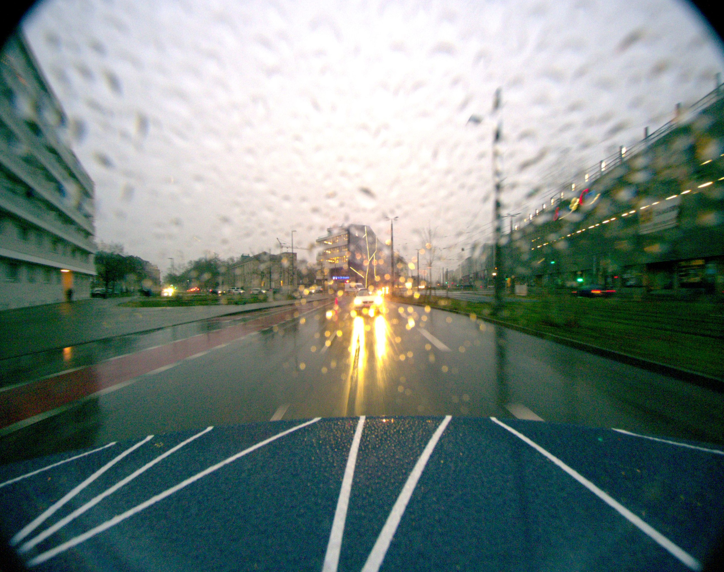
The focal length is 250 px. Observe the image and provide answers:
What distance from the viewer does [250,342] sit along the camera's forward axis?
8229 mm

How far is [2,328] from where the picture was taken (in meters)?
10.9

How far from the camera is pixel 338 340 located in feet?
26.9

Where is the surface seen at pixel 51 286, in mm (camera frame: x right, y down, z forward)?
(-31431, -232, 25615)

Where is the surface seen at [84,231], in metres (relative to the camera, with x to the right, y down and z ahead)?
(-36.13, -7.36, 32.93)

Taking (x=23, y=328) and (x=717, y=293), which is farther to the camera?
(x=717, y=293)

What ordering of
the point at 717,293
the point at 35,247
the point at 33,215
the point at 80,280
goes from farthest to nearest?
the point at 80,280, the point at 717,293, the point at 35,247, the point at 33,215

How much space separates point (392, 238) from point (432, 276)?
71.8 feet

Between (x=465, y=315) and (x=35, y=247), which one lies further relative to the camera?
(x=35, y=247)

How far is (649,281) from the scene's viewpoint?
39123 millimetres

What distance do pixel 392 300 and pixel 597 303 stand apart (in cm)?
1619

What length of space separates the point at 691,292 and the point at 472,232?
100ft

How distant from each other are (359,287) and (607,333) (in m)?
44.9

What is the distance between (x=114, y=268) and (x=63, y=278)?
101 ft

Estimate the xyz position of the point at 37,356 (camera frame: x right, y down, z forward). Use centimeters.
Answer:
(-927, 193, 722)

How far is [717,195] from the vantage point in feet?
93.8

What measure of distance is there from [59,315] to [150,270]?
232ft

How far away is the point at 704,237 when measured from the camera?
30.6 m

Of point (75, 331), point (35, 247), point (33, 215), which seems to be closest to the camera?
point (75, 331)

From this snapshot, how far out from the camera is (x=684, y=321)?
430 inches

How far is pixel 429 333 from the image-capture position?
8.76 metres

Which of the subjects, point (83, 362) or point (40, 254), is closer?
point (83, 362)

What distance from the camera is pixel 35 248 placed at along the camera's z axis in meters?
21.4
